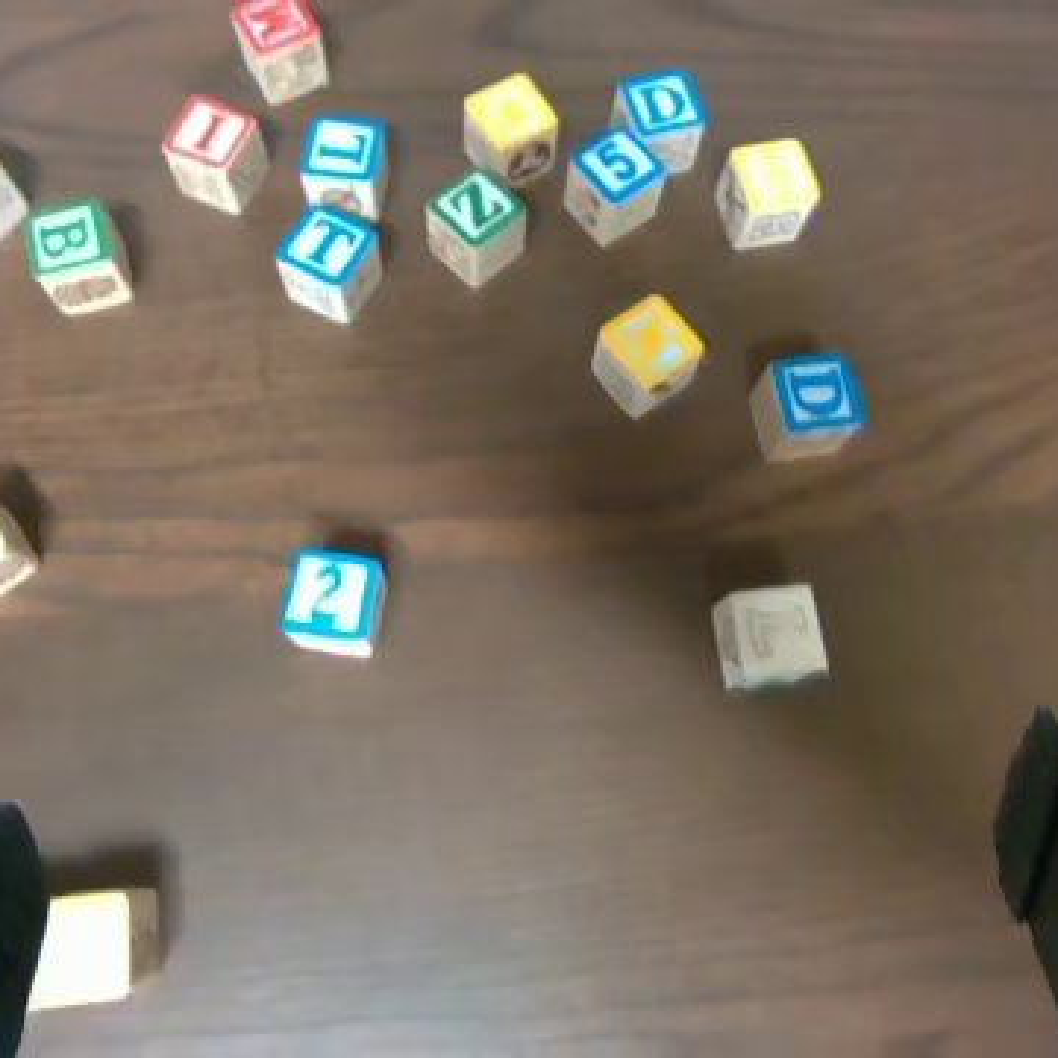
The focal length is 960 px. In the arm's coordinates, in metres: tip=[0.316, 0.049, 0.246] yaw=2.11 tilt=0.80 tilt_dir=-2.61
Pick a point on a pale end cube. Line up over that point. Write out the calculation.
Pale end cube: at (98, 947)
Spot straight below the gripper: (493, 888)
Gap right in the image ~ -0.123 m
Gap up in the image ~ -0.019 m
Image right, in the arm's axes = (cos(yaw), sin(yaw)) = (cos(2.11), sin(2.11)) = (-0.513, 0.858)
Image up, in the arm's axes = (-sin(yaw), cos(yaw)) = (-0.858, -0.513)
Move = gap right * image right + gap up * image up = -0.123 * (-0.513, 0.858) + (-0.019) * (-0.858, -0.513) = (0.079, -0.096) m
Goal = tip + move = (0.316, 0.049) + (0.079, -0.096) = (0.395, -0.047) m
Distance to move = sqrt(0.079**2 + (-0.096)**2) = 0.124 m
Already lined up (within 0.02 m)? 0.124 >= 0.02, so no
